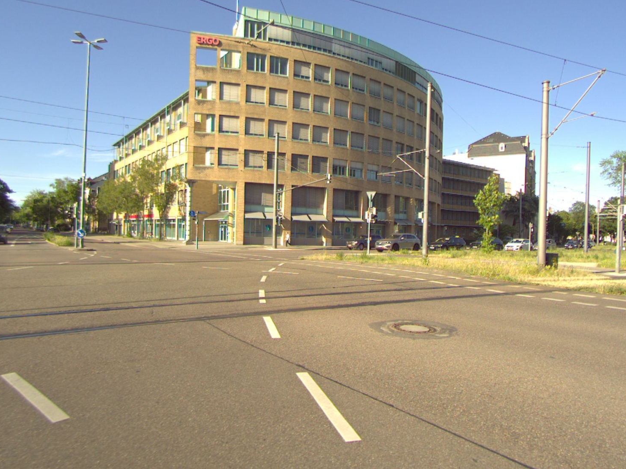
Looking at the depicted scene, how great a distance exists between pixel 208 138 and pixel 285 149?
8780mm

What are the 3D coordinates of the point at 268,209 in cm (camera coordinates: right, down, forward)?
(-522, -280, 4816)

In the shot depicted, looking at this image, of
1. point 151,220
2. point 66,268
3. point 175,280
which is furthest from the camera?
point 151,220

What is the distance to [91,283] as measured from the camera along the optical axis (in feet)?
31.6

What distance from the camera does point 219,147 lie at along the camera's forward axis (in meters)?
46.0

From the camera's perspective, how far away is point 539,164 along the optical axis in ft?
54.7

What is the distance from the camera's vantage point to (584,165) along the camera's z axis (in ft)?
148

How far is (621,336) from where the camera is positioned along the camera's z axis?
6440 mm

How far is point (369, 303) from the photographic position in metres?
8.63

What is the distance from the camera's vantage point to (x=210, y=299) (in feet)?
28.1

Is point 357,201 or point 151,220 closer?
point 357,201

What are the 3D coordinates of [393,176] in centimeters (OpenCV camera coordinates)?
(1106, -772, 5859)

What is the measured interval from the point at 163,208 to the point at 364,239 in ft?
111

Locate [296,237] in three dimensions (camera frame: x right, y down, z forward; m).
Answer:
(-2.08, 0.31, 50.02)

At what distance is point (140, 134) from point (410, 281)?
249ft

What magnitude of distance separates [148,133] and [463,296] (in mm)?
73079

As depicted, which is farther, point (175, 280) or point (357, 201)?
point (357, 201)

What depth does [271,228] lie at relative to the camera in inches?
1711

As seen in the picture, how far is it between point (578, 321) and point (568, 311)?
0.98 meters

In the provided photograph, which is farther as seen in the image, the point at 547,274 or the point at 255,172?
the point at 255,172

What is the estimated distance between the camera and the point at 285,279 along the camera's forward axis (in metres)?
11.7

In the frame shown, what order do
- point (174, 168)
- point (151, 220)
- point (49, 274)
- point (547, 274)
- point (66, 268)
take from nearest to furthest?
1. point (49, 274)
2. point (66, 268)
3. point (547, 274)
4. point (174, 168)
5. point (151, 220)

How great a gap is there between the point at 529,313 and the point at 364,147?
157 feet
